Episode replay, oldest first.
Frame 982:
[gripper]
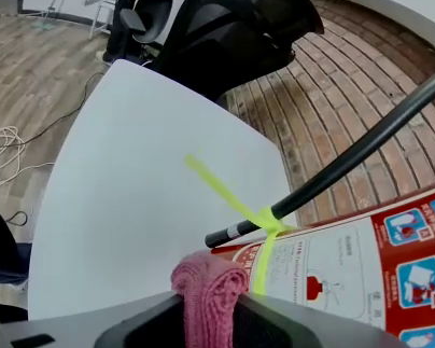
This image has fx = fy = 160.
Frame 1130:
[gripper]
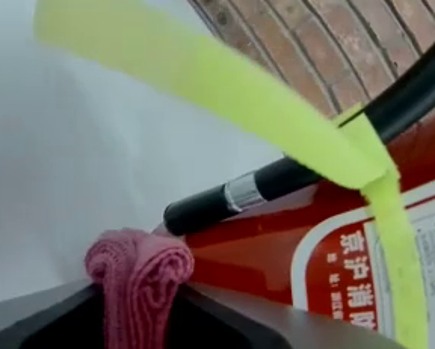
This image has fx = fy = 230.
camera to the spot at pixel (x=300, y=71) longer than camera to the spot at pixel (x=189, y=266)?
Yes
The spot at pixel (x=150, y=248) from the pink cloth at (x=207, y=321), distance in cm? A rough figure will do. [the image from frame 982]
Approximately 15 centimeters
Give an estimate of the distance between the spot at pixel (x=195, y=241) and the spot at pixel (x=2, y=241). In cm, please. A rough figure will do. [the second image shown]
Approximately 11 centimeters
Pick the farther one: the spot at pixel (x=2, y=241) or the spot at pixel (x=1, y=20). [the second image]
The spot at pixel (x=1, y=20)
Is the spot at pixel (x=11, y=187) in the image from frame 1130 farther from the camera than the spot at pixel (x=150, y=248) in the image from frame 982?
No
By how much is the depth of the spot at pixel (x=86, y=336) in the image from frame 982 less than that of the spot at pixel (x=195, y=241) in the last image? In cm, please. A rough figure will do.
9 centimeters
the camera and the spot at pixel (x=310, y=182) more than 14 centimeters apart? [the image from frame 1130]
No
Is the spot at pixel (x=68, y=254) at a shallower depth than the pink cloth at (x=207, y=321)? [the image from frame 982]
No
